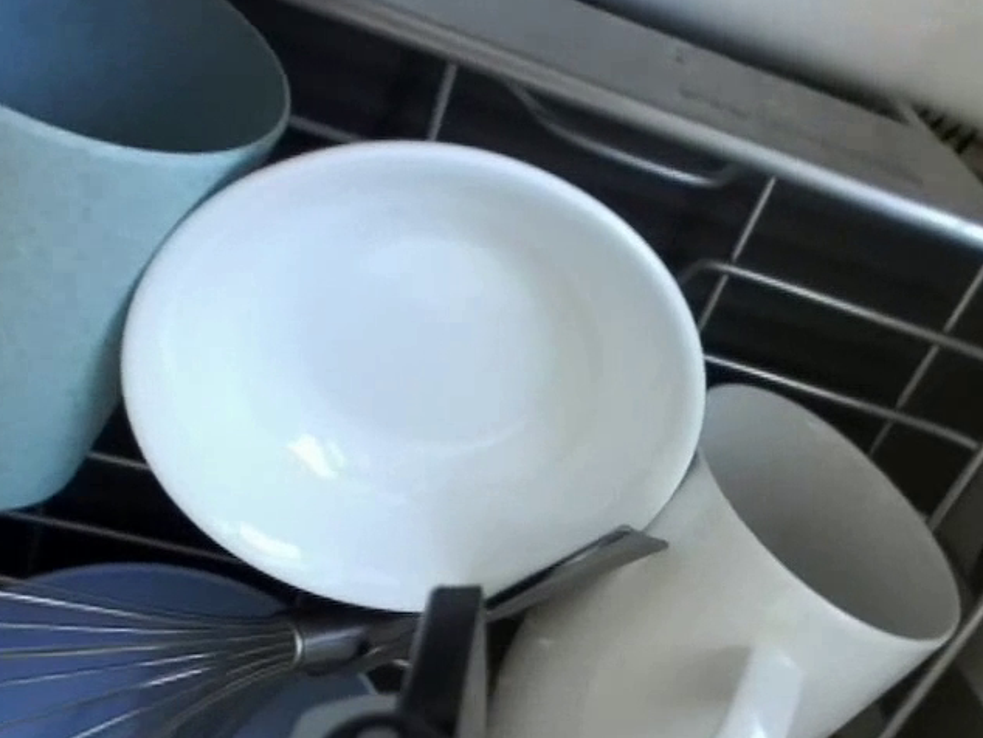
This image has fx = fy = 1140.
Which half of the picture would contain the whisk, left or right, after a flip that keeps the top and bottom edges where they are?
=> Right.
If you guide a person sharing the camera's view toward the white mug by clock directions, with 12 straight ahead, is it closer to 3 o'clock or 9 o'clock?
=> 3 o'clock.
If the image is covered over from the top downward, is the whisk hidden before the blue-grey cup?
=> No.
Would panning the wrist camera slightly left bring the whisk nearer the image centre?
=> Yes.
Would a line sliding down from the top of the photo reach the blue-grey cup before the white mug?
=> Yes.
